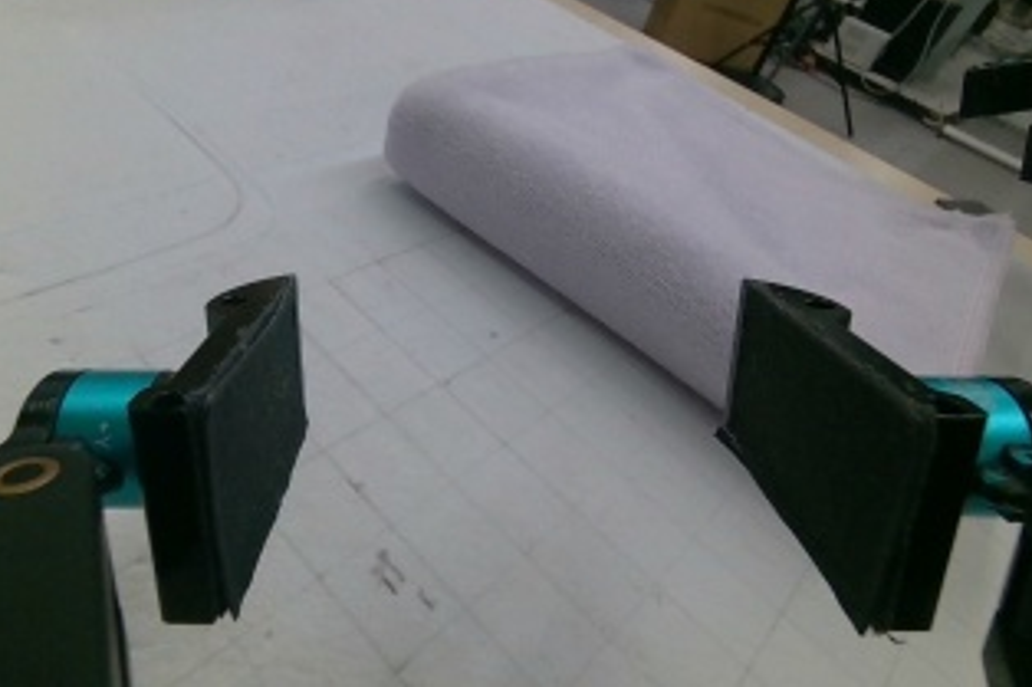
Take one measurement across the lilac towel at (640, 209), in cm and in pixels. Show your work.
Real size ≈ 19.1 cm
Opposite edges: (402, 99), (975, 365)
Size in pixels = √((975 - 402)² + (365 - 99)²) = 632 px
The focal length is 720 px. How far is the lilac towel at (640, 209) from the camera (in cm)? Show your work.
Depth = focal length · real size / size in pixels = 720 · 19.1 / 632 = 21.8 cm
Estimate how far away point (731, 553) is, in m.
0.173
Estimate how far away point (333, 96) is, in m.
0.304
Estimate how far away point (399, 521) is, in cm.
15.7
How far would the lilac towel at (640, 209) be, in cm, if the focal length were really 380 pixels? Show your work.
Depth = focal length · real size / size in pixels = 380 · 19.1 / 632 = 11.5 cm
